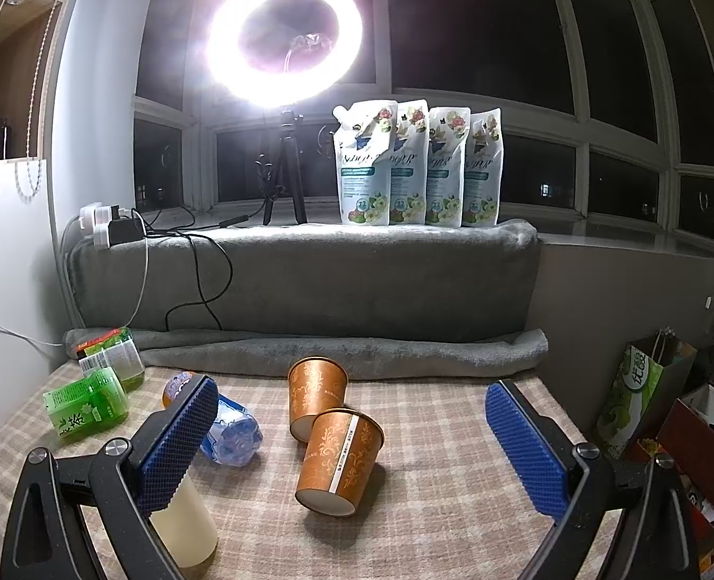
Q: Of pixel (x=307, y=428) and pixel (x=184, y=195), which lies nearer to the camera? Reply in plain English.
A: Going with pixel (x=307, y=428).
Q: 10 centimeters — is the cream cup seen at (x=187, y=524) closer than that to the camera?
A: No.
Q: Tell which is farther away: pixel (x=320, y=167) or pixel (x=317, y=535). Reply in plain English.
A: Pixel (x=320, y=167).
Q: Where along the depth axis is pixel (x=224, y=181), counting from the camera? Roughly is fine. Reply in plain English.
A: Pixel (x=224, y=181) sits about 118 centimeters away.
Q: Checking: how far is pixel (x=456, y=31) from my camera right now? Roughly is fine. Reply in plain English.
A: About 96 centimeters from the camera.
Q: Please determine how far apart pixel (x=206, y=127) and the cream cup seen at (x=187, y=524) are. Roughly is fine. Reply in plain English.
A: I'd say 128 centimeters.
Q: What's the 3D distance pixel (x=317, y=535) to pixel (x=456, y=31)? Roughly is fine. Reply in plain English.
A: It's about 152 centimeters.
